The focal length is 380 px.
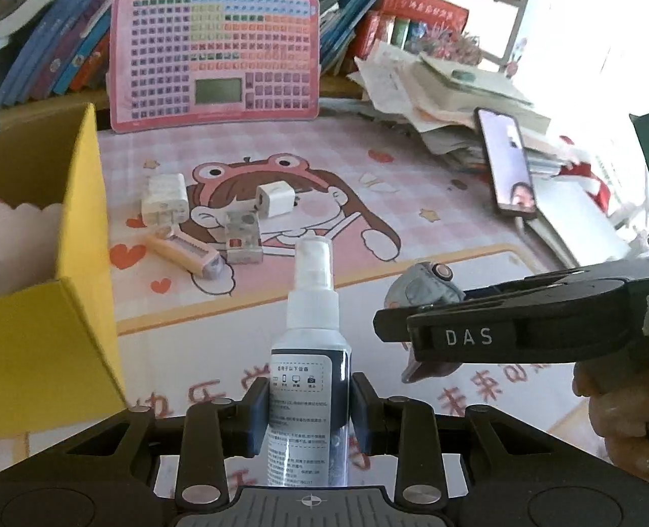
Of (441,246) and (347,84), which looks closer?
(441,246)

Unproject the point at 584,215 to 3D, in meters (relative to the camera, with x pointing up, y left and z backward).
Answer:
(0.087, -0.426, -0.506)

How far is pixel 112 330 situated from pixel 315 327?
158mm

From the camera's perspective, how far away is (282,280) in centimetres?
30.4

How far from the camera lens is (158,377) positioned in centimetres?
21.8

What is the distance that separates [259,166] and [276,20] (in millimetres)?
262

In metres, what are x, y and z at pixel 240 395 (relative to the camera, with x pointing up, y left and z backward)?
(-0.083, 0.053, -0.223)

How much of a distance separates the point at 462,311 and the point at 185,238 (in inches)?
9.43

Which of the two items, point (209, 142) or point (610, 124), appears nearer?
point (209, 142)

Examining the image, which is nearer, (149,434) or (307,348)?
(149,434)

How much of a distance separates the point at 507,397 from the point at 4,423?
35.1 cm

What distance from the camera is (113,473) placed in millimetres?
57

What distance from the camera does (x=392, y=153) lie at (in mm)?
531

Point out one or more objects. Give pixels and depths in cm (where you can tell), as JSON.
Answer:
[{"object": "white spray bottle", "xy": [311, 374], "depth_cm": 12.3}, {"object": "small box", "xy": [241, 237], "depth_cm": 30.9}, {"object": "yellow cardboard box", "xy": [75, 227]}, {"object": "pink keyboard-like toy board", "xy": [216, 53], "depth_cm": 46.9}, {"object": "phone", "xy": [509, 164], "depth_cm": 45.6}, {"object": "pink plush", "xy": [17, 242], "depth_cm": 19.1}]

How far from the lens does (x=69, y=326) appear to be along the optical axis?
132 millimetres

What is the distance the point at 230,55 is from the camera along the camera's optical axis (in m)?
0.478

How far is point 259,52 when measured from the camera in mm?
494

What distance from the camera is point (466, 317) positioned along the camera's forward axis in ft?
0.418
